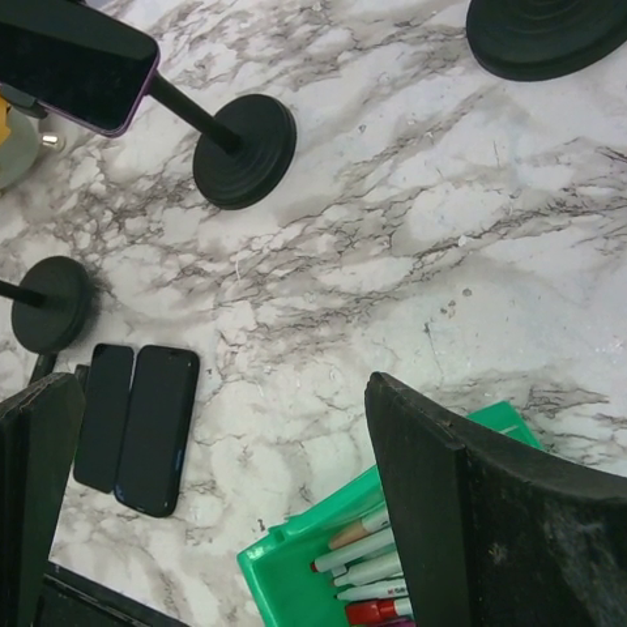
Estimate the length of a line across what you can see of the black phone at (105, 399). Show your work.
Real size ~ 14.5 cm
Opposite edges: (93, 488), (114, 344)
Apparent size = sqrt((114 - 93)**2 + (488 - 344)**2) = 146 px
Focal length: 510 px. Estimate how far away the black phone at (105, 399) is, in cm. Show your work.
Depth = focal length * real size / apparent size = 510 * 14.5 / 146 = 50.7 cm
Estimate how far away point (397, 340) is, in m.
0.365
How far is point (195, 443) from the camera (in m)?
0.455
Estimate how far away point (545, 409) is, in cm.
30.3
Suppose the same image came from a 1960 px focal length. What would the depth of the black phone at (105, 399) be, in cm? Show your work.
Depth = focal length * real size / apparent size = 1960 * 14.5 / 146 = 194.7 cm
